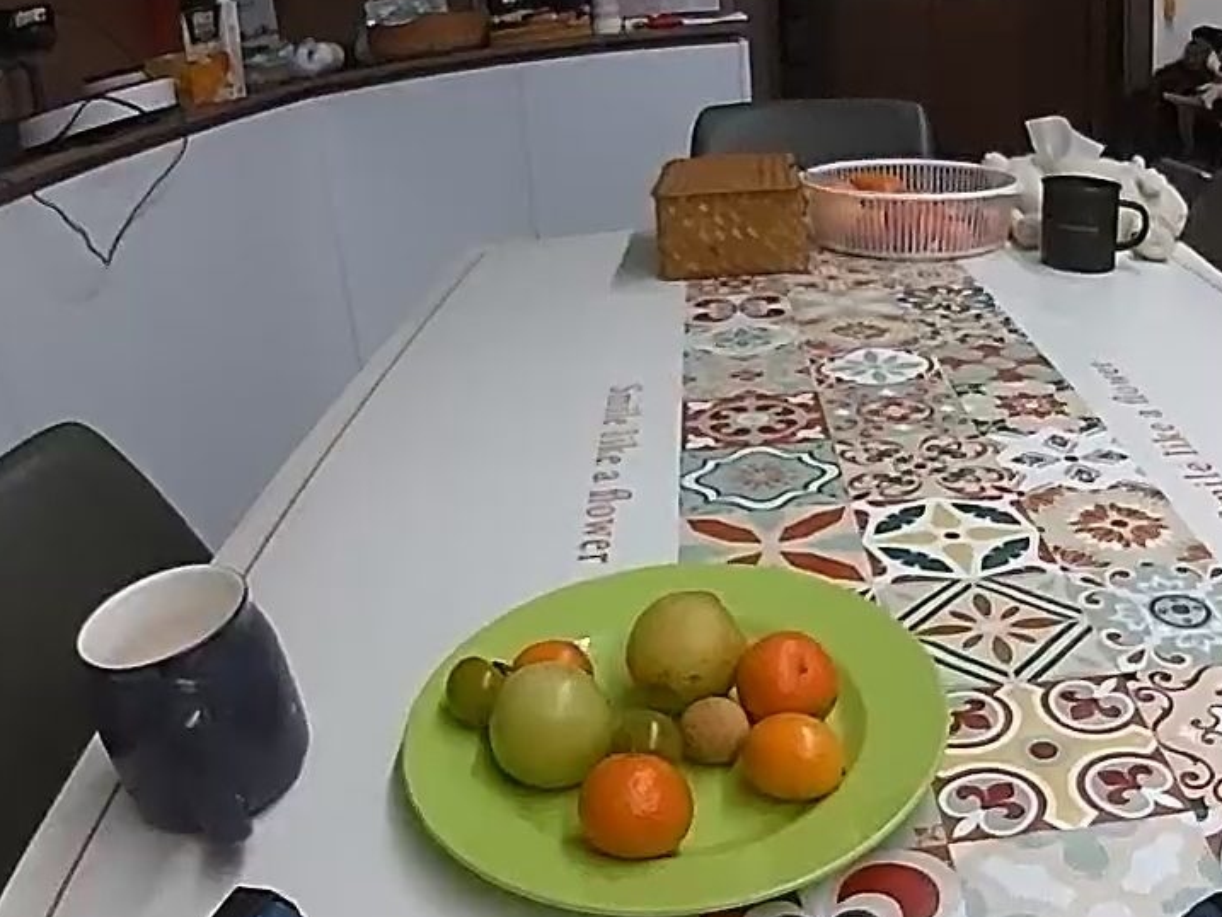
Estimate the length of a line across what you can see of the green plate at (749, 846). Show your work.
Physical span ≈ 21.6 cm
Edge pixels: (403, 740), (943, 740)
Apparent span = 943 − 403 = 540 px
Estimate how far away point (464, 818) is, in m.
0.38
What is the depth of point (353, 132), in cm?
190.1
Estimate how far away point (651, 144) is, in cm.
197.3
